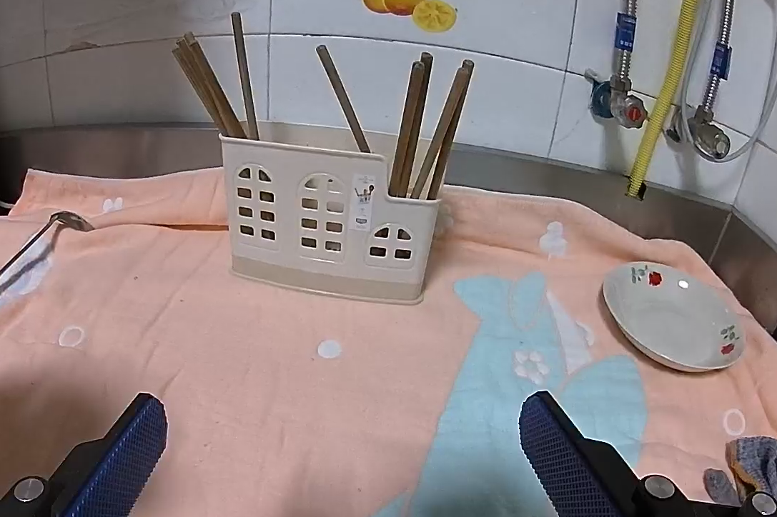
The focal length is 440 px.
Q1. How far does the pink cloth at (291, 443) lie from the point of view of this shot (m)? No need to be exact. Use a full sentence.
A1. From the viewpoint of this photo, the pink cloth at (291, 443) is 0.28 meters away.

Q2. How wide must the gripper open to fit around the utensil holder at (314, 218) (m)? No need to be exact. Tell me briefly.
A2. In reality, the utensil holder at (314, 218) is 0.19 meters wide.

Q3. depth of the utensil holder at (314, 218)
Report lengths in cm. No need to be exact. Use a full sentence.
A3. Along the camera's viewing axis, the utensil holder at (314, 218) is 38 centimeters out.

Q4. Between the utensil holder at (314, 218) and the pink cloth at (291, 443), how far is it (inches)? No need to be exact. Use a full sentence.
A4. The Euclidean distance from the pink cloth at (291, 443) to the utensil holder at (314, 218) measures 7 inches.

